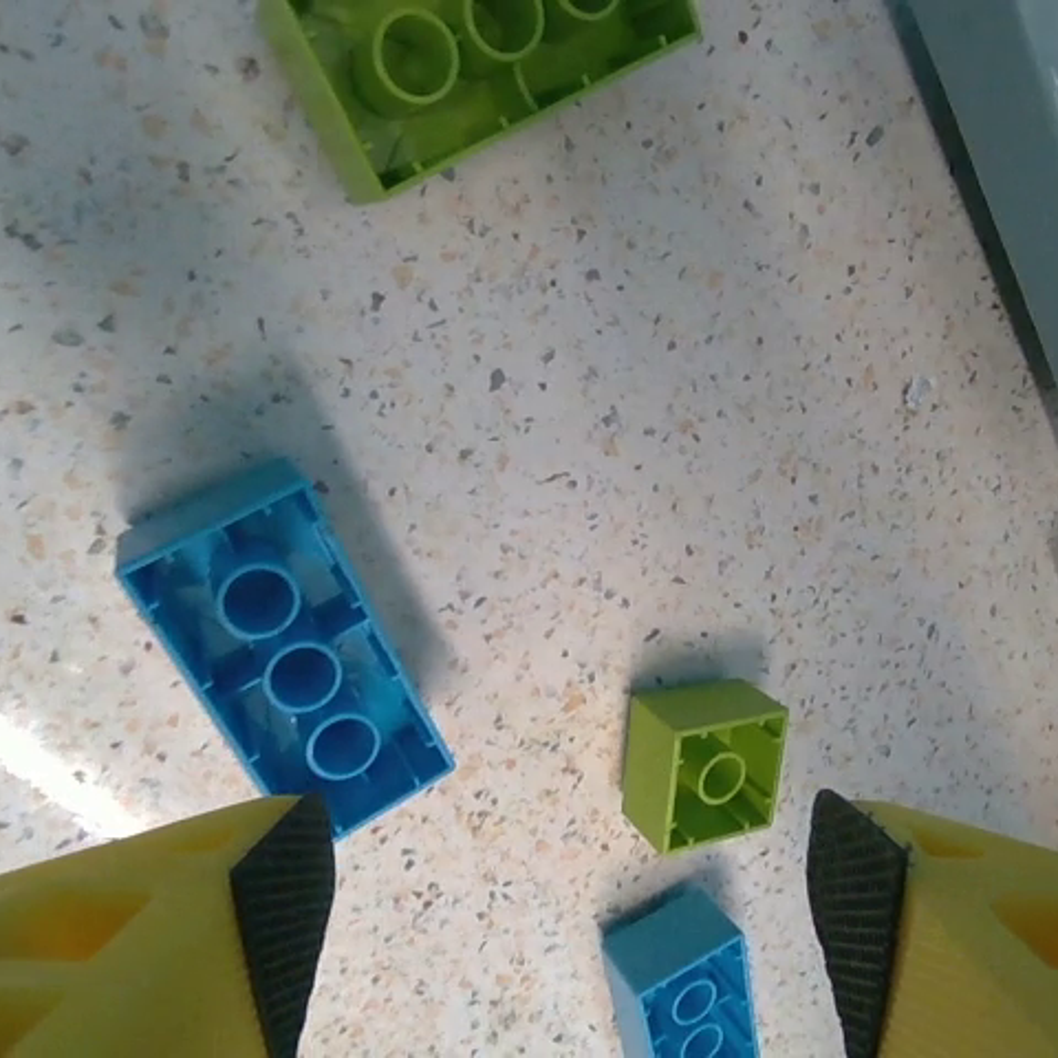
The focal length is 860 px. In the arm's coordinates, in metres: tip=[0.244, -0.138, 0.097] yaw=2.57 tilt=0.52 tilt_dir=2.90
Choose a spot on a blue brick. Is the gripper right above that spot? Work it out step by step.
Blue brick: at (285, 649)
Going straight down, the gripper lands at: (393, 623)
Error right in the image: about -0.019 m
Error up in the image: about 0.000 m
Image right, in the arm's axes = (cos(yaw), sin(yaw)) = (cos(2.57), sin(2.57)) = (-0.841, 0.541)
Image up, in the arm's axes = (-sin(yaw), cos(yaw)) = (-0.541, -0.841)
Move = error right * image right + error up * image up = -0.019 * (-0.841, 0.541) + 0.000 * (-0.541, -0.841) = (0.016, -0.010) m
Target = tip + move = (0.244, -0.138) + (0.016, -0.010) = (0.260, -0.148) m
Distance to move = sqrt(0.016^2 + (-0.010)^2) = 0.019 m
Lined up (within 0.02 m)? 0.019 < 0.02, so yes
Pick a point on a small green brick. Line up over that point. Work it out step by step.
Small green brick: at (708, 763)
Going straight down, the gripper lands at: (393, 623)
Error right in the image: about 0.068 m
Error up in the image: about -0.048 m
Image right, in the arm's axes = (cos(yaw), sin(yaw)) = (cos(2.57), sin(2.57)) = (-0.841, 0.541)
Image up, in the arm's axes = (-sin(yaw), cos(yaw)) = (-0.541, -0.841)
Move = error right * image right + error up * image up = 0.068 * (-0.841, 0.541) + (-0.048) * (-0.541, -0.841) = (-0.031, 0.077) m
Target = tip + move = (0.244, -0.138) + (-0.031, 0.077) = (0.213, -0.061) m
Distance to move = sqrt((-0.031)^2 + 0.077^2) = 0.083 m
Lined up already (within 0.02 m)? 0.083 >= 0.02, so no
